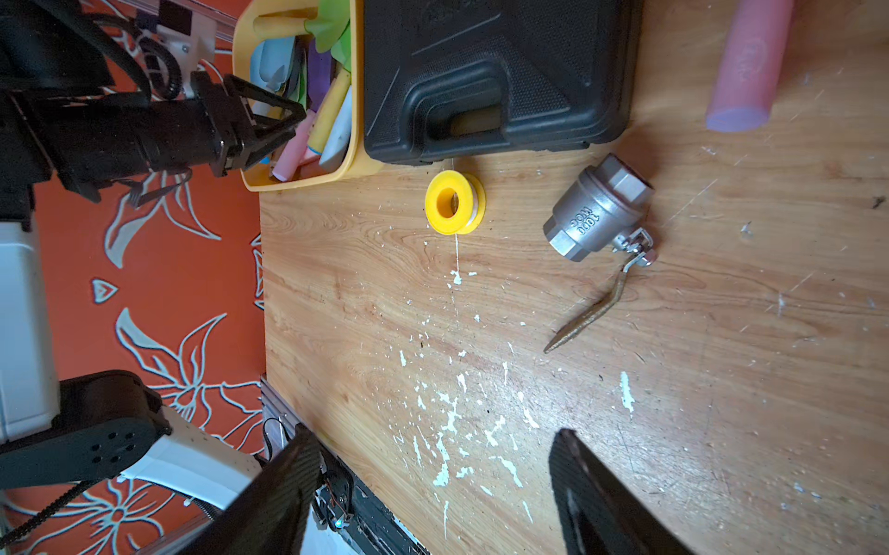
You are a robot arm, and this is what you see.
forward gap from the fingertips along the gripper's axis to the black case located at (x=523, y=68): 172 mm.
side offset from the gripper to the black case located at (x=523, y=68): 55 mm right.
